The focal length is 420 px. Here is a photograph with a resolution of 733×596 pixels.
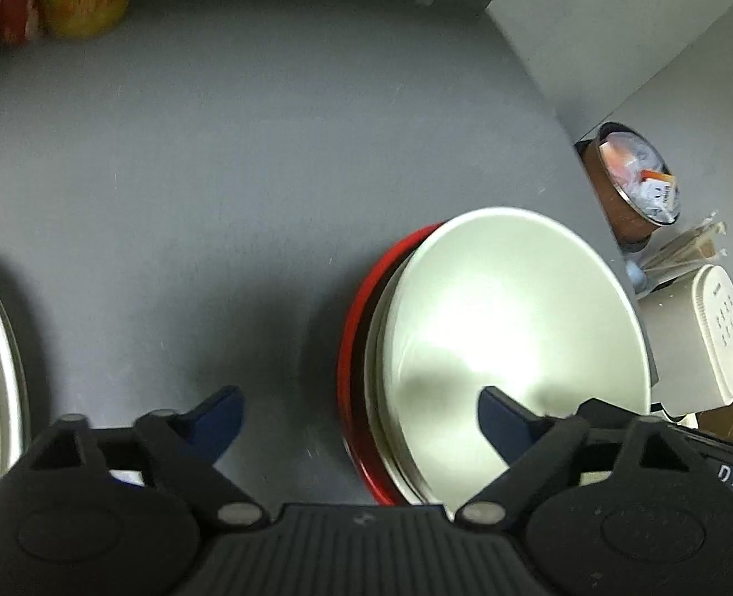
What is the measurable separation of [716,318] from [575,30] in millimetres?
487

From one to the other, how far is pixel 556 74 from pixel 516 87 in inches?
14.26

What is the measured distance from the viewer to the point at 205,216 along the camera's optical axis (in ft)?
0.801

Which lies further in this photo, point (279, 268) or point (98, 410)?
point (279, 268)

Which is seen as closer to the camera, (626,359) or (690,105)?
(626,359)

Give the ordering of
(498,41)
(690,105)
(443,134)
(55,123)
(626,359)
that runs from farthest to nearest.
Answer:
(690,105) → (498,41) → (443,134) → (55,123) → (626,359)

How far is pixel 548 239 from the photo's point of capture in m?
0.189

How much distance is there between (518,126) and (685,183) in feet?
2.075

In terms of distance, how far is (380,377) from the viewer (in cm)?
14.9

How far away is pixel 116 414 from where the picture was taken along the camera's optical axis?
195 millimetres

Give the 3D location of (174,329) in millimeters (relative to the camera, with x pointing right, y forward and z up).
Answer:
(-108, 220, -18)

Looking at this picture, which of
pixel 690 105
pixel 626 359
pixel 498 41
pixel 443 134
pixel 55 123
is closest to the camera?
pixel 626 359

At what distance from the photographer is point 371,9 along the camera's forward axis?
0.357 m

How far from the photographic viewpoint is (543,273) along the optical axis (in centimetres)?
20.1

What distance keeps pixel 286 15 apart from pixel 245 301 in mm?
275

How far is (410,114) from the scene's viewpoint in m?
0.323

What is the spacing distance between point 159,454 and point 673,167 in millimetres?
1002

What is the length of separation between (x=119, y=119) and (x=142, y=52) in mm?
76

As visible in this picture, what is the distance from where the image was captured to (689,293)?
0.433 metres

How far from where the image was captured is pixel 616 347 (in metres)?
0.189

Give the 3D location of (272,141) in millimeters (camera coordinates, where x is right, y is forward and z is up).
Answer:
(-65, 275, 109)

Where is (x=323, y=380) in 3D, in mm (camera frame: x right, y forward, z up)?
(-25, 239, -48)

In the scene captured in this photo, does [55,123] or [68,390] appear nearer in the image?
[68,390]
